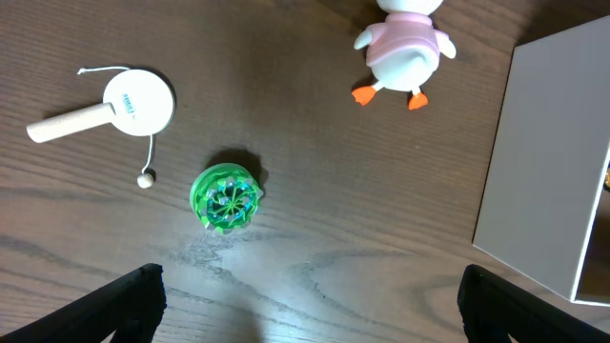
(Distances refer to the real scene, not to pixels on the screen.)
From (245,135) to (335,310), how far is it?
18.1 cm

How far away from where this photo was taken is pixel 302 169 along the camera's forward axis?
26.8cm

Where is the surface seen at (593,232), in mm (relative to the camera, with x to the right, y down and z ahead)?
(288, 60, 309)

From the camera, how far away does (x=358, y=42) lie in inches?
9.43

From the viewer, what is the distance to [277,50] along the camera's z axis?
0.252 m

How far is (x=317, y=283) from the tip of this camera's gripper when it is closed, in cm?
20.0

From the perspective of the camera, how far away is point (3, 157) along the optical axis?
0.780ft

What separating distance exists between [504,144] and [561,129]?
55 millimetres

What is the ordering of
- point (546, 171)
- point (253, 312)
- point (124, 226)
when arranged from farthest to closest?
1. point (253, 312)
2. point (124, 226)
3. point (546, 171)

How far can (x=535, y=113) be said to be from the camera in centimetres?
24.3

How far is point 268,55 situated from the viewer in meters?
0.252

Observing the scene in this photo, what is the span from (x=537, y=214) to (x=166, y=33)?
1.026 feet

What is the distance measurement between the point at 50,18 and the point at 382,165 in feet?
0.934

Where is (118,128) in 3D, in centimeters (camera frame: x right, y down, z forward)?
(-14.5, -3.4, 23.6)

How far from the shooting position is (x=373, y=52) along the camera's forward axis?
0.237m

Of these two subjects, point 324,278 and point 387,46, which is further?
point 324,278

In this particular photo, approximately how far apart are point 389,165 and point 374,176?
17mm

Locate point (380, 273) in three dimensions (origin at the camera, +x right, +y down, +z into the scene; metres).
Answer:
(0.068, 0.095, 0.290)

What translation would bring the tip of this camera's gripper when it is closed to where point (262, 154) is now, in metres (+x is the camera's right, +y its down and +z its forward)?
(-0.038, -0.048, 0.167)

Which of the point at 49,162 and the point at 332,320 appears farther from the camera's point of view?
the point at 332,320

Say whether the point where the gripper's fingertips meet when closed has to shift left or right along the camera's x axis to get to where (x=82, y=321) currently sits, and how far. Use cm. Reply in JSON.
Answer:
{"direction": "left", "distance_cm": 4.6}

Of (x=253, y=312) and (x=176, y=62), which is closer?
(x=176, y=62)

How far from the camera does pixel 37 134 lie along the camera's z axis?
0.223 meters

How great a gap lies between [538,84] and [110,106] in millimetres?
333

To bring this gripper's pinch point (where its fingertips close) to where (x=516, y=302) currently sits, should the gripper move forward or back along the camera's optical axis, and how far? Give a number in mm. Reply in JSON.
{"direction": "back", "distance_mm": 23}

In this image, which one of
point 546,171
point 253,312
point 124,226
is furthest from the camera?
point 253,312

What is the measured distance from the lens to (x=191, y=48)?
244 millimetres
